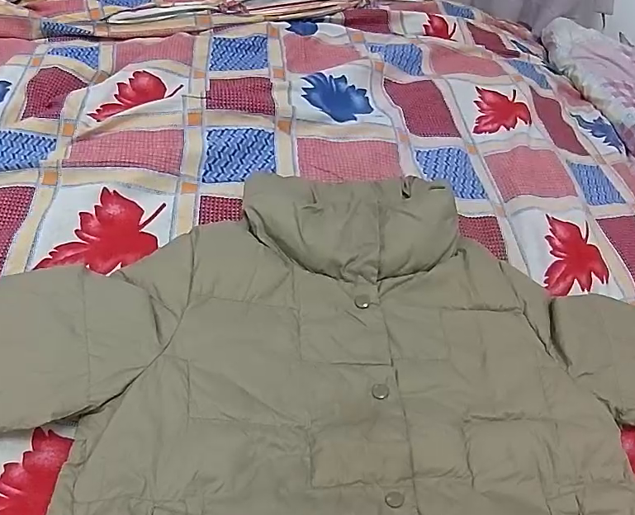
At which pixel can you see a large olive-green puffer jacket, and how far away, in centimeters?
(350, 453), 39.3 centimeters

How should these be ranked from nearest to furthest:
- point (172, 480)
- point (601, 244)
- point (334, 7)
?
point (172, 480)
point (601, 244)
point (334, 7)

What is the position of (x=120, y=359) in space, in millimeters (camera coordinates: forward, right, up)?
(401, -166, -84)

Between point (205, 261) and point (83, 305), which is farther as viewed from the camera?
point (205, 261)

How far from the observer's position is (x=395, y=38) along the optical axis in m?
0.901

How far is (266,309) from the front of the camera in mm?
482

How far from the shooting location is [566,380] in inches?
18.73

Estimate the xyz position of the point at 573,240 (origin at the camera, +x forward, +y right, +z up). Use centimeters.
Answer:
(64.8, 35.7, 4.1)

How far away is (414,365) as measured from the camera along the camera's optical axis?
467 millimetres

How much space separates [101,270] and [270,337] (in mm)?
201

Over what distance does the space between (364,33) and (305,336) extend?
0.658m

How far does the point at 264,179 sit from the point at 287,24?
457mm

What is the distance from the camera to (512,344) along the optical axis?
19.64 inches

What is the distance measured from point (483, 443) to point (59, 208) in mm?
510

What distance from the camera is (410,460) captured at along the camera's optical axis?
40.1 centimetres

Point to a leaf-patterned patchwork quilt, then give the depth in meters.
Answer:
[36,156], 0.589 meters

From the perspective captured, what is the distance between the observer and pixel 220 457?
0.368 m

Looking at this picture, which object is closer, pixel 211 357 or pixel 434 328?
pixel 211 357

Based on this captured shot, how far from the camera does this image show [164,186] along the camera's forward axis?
23.39 inches
